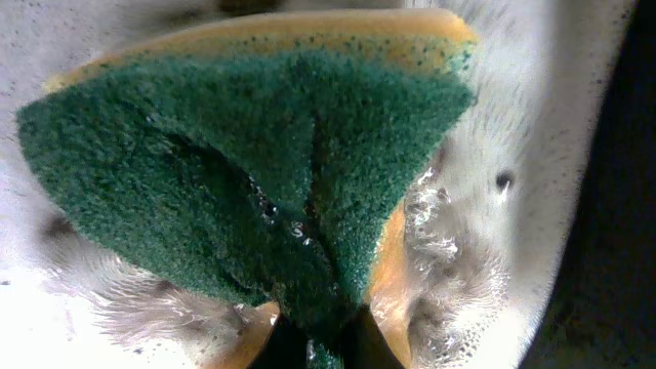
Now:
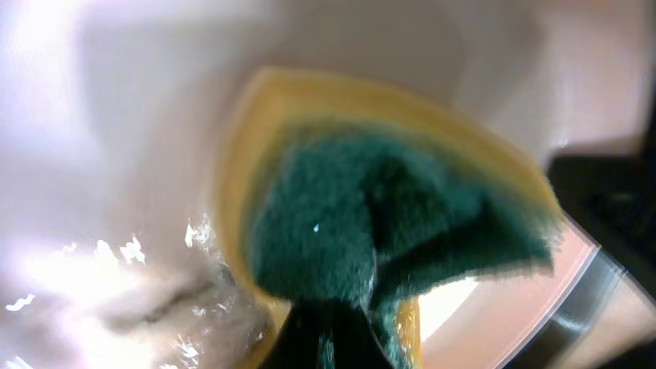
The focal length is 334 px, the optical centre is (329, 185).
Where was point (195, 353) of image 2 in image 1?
out of view
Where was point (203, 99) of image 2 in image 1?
out of view
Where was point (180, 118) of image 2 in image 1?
out of view
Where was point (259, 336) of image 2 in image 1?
out of view
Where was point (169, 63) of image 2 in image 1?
out of view
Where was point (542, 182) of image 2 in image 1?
out of view
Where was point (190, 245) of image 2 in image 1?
out of view
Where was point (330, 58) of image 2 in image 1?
out of view
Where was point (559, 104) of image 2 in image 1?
out of view
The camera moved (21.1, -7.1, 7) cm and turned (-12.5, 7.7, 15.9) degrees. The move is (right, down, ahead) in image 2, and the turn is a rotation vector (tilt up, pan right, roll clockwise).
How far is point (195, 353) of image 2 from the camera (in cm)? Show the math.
In image 1: out of view, so can't triangulate
Estimated depth ≈ 11.2 cm
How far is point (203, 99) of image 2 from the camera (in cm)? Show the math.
In image 1: out of view, so can't triangulate
Estimated depth ≈ 8.3 cm
